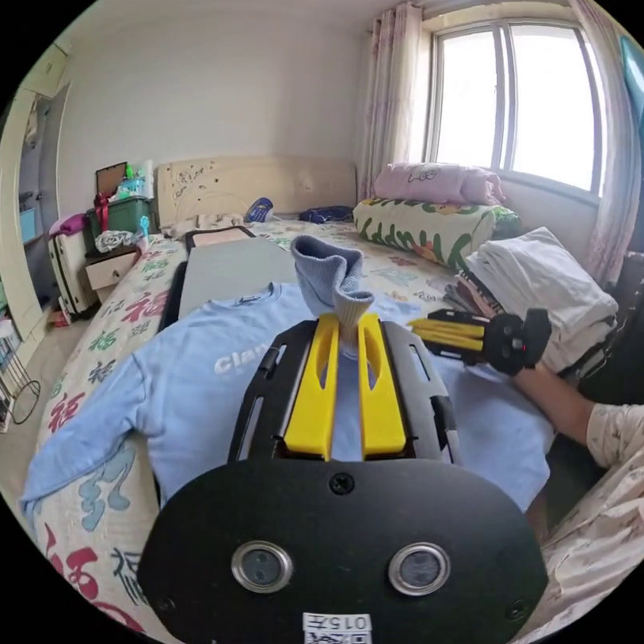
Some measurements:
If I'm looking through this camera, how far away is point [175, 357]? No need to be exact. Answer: 0.4 metres.
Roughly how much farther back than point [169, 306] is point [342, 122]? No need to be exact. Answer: 1.1 metres.
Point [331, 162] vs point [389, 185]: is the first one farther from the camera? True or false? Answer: True.
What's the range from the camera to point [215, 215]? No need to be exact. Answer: 1.7 metres.
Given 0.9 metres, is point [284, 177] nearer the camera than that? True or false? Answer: False.
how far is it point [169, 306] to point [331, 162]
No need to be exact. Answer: 2.1 metres.
